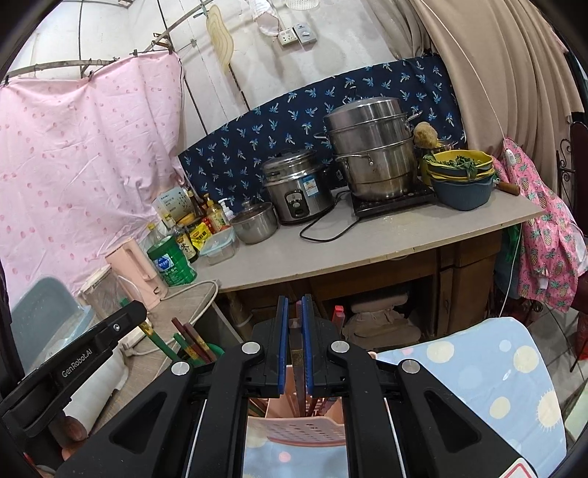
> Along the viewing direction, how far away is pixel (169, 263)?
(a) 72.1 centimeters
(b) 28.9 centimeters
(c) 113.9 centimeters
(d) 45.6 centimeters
(a) 72.1 centimeters
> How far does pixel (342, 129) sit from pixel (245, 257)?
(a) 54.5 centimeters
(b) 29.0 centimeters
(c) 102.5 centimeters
(a) 54.5 centimeters
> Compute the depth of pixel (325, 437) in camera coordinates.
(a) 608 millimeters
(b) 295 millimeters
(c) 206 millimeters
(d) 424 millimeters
(c) 206 millimeters
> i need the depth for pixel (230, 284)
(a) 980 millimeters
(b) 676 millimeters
(b) 676 millimeters
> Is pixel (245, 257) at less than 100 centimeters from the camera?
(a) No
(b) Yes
(b) Yes
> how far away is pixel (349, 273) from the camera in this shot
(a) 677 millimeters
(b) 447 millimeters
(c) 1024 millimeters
(a) 677 millimeters
